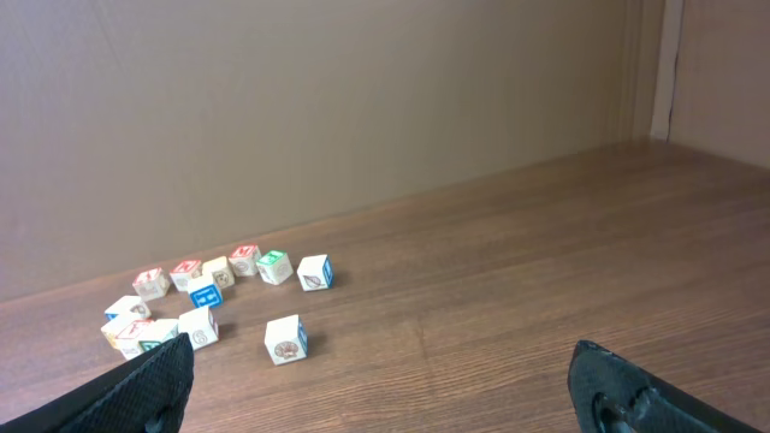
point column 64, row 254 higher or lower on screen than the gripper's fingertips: higher
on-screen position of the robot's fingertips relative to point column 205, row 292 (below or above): below
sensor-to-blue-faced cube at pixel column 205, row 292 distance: 0.462m
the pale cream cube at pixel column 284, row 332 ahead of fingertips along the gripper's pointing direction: 0.204m
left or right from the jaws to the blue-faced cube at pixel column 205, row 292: left
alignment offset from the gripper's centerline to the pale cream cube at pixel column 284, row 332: 0.089m left, then 0.172m down
